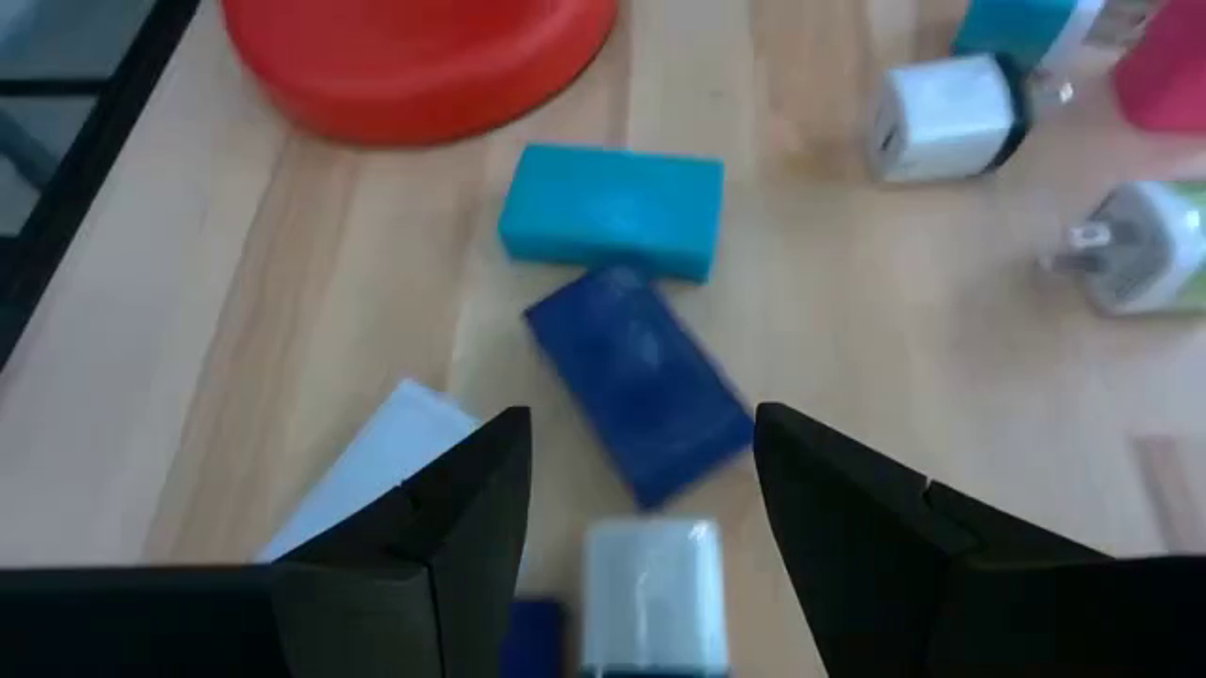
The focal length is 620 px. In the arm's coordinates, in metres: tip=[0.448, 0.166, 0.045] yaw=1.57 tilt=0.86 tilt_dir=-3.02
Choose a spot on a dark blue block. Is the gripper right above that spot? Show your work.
Dark blue block: at (668, 415)
Where the gripper would land: (670, 491)
Gap right in the image ~ 0.000 m
Gap up in the image ~ 0.017 m
Image right, in the arm's axes = (cos(yaw), sin(yaw)) = (cos(1.57), sin(1.57)) = (0.001, 1.000)
Image up, in the arm's axes = (-sin(yaw), cos(yaw)) = (-1.000, 0.001)
Move = gap right * image right + gap up * image up = 0.000 * (0.001, 1.000) + 0.017 * (-1.000, 0.001) = (-0.017, 0.000) m
New position = tip + move = (0.448, 0.166) + (-0.017, 0.000) = (0.431, 0.166) m
Length of the move = sqrt((-0.017)**2 + 0.000**2) = 0.017 m
Lined up (within 0.02 m)? 0.017 < 0.02, so yes
